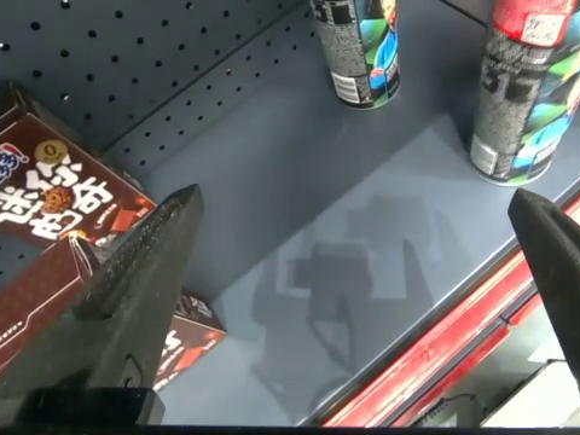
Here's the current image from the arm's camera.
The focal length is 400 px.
The surface at [382, 99] has a depth from the camera of 14.6 in.
The distance between the camera and the surface at [428, 279] comes out to 11.8 in.
Taking depth into account, the surface at [428, 279] and the surface at [151, 140] are 11.5 in apart.
The surface at [406, 23] appears at a camera distance of 16.1 in.
By my estimate, the surface at [157, 328] is 3.8 in from the camera.
In the real scene, the surface at [157, 328] and the surface at [382, 99] are separated by 12.9 in, point to point.
